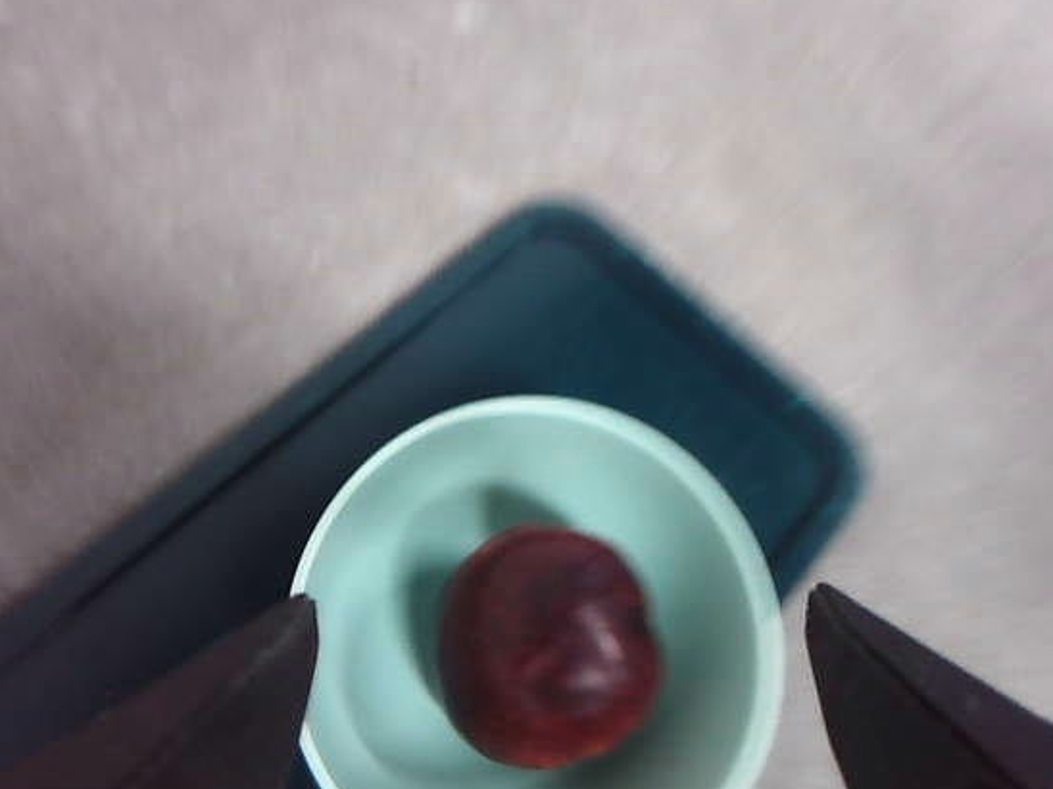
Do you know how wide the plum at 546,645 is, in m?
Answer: 0.056 m
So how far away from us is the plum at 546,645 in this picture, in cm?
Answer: 21.3 cm
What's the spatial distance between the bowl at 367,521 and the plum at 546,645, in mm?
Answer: 61 mm
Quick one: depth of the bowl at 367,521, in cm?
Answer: 23.6 cm
